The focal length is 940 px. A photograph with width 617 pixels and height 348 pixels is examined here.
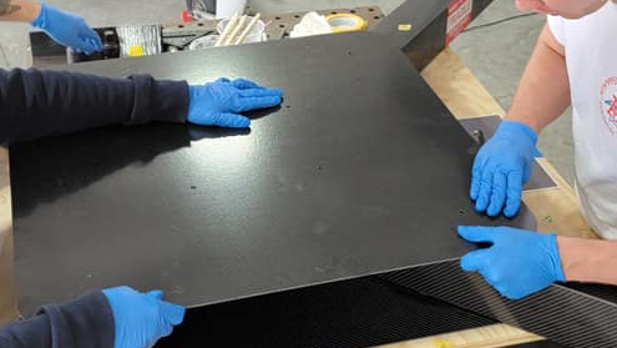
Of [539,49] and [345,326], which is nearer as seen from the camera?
[345,326]

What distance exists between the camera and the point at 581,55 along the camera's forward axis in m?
1.74

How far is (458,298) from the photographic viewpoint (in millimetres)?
1522

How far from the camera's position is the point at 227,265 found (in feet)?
4.77

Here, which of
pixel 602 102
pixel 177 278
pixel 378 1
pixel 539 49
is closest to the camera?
pixel 177 278

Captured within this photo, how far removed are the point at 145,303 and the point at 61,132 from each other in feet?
1.91

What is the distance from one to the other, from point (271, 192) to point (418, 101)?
15.7 inches

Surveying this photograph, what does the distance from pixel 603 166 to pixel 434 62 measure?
2.22ft

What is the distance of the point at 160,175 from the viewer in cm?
169

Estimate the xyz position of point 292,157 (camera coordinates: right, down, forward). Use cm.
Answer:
(-3, -3, 170)

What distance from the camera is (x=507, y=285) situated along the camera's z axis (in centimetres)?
145

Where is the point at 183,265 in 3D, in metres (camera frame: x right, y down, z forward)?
(-0.19, 0.14, 1.46)

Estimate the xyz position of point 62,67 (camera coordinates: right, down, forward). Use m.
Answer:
(-0.56, -0.24, 2.15)

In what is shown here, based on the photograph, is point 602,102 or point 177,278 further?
point 602,102

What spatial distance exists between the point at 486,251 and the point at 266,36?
116 centimetres

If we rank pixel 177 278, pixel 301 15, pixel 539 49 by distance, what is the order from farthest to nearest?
pixel 301 15 > pixel 539 49 > pixel 177 278

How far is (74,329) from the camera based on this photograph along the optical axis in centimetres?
131

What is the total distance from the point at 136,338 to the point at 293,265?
25 cm

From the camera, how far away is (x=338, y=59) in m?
2.01

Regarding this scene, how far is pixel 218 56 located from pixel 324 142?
1.45 feet

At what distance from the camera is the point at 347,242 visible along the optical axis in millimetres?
1478

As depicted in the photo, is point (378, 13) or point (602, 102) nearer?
point (602, 102)

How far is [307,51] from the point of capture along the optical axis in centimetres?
205
